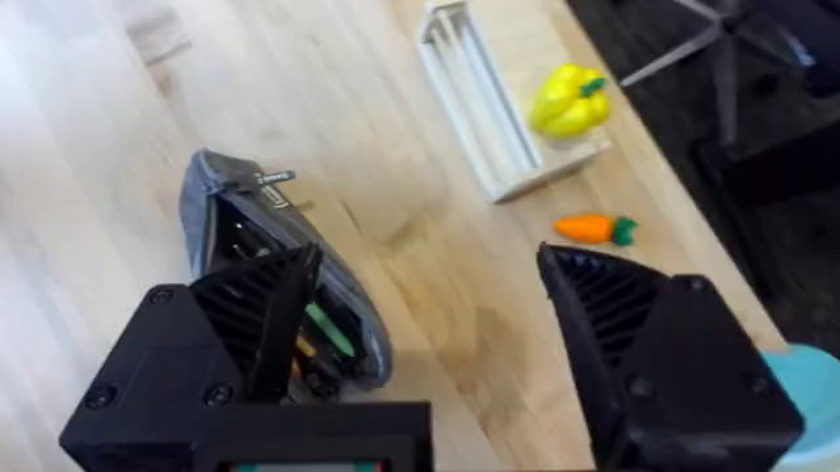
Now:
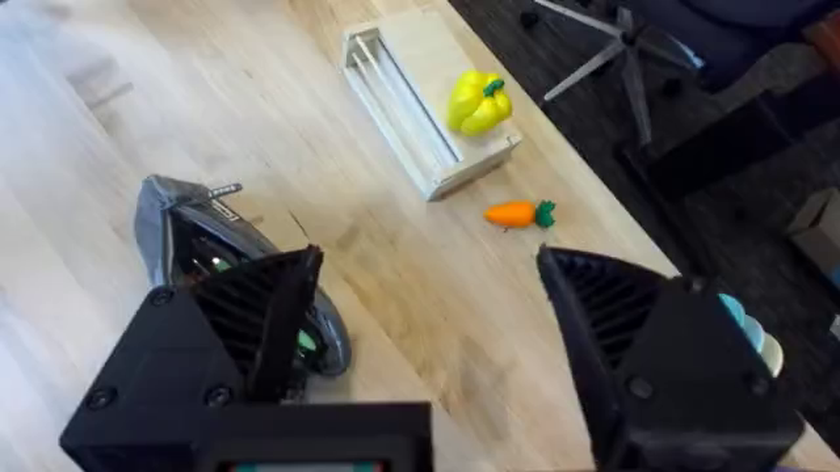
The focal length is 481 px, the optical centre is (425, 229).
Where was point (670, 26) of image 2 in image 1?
[782, 17]
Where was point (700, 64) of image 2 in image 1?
[808, 63]
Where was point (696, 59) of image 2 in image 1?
[805, 56]
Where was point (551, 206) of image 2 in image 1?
[633, 225]
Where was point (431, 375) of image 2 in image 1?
[473, 393]
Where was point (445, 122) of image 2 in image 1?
[526, 118]
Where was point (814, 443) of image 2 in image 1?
out of view
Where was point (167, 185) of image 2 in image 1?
[216, 165]
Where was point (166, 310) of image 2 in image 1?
on the gripper
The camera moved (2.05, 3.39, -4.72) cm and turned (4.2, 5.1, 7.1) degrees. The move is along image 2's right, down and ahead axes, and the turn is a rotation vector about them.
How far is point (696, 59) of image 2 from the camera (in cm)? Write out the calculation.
In image 1: (805, 56)
Lens distortion: small
Without the rotation = (805, 56) rotated by (-4.2, -5.1, -7.1) degrees = (712, 65)
Shift in x = 712 - 696 = 16 px
Pixels from centre = 712 - 425 = 287 px
Depth = (focal length * move right - pixels from centre * move ahead) / shift = (481 * 2.05 - 287 * (-4.72)) / 16 = (986.05 - (-1354.64)) / 16 = 2340.69 / 16 = 146.3 cm
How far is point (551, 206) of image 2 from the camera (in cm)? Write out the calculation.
In image 1: (633, 225)
Lens distortion: small
Without the rotation = (633, 225) rotated by (-4.2, -5.1, -7.1) degrees = (584, 238)
Shift in x = 584 - 551 = 33 px
Pixels from centre = 584 - 425 = 159 px
Depth = (focal length * move right - pixels from centre * move ahead) / shift = (481 * 2.05 - 159 * (-4.72)) / 33 = (986.05 - (-750.48)) / 33 = 1736.53 / 33 = 52.6 cm
